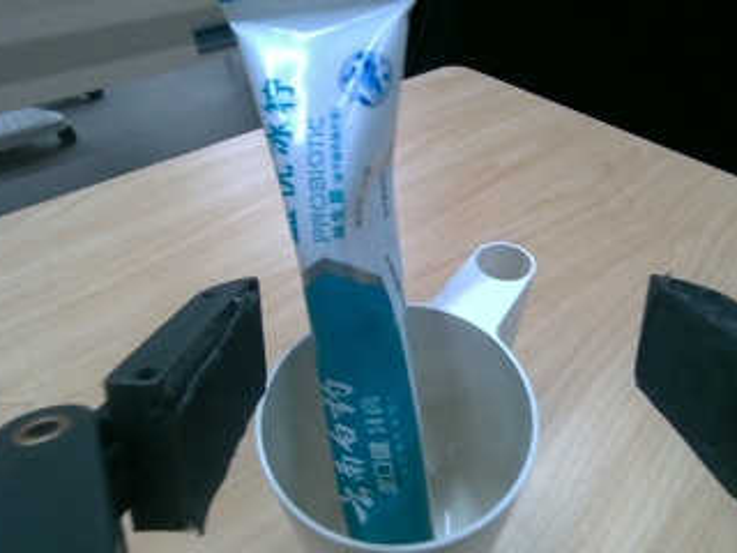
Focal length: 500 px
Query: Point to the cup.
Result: (487, 402)
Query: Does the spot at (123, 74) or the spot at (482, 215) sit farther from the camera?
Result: the spot at (123, 74)
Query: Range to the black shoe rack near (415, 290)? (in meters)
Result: black shoe rack not visible
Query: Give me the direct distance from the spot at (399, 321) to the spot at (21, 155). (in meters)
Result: approximately 1.938 m
